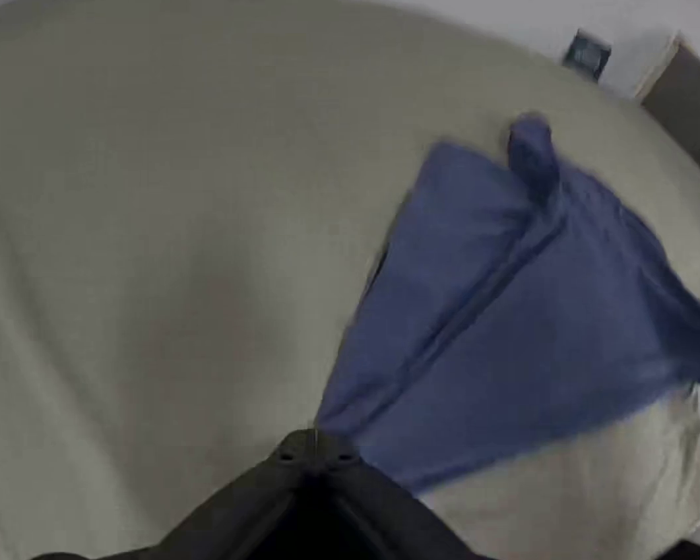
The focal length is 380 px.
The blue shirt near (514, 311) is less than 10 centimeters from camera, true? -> No.
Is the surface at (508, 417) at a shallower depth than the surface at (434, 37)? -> Yes.
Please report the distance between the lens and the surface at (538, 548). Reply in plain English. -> 22.3 centimeters, roughly.
